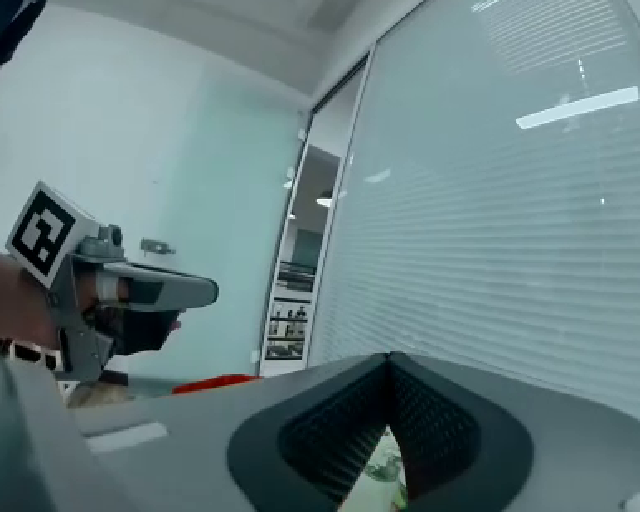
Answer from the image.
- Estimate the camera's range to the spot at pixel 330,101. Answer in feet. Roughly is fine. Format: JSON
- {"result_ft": 5}
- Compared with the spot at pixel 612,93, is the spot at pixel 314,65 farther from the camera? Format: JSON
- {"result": true}
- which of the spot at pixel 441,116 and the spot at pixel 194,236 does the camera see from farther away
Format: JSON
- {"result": "spot at pixel 194,236"}
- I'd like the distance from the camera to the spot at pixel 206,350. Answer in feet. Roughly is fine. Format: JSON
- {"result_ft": 6}
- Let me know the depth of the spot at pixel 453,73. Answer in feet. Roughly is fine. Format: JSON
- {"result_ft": 2}
